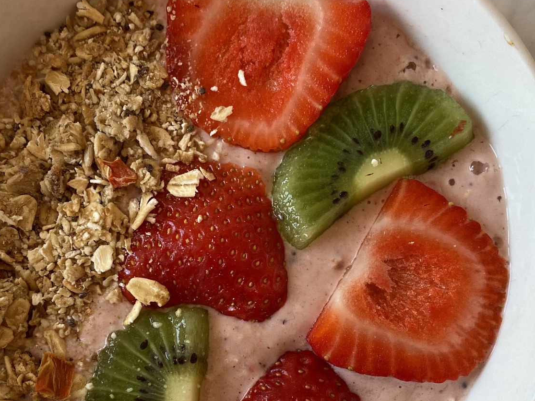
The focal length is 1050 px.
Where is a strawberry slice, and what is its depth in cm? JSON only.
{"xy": [258, 56], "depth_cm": 23.0}
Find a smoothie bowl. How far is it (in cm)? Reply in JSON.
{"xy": [197, 258], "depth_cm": 22.4}
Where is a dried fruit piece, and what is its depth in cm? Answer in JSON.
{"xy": [54, 377], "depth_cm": 22.5}
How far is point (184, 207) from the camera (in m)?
0.23
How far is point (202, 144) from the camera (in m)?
0.23
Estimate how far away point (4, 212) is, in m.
0.23
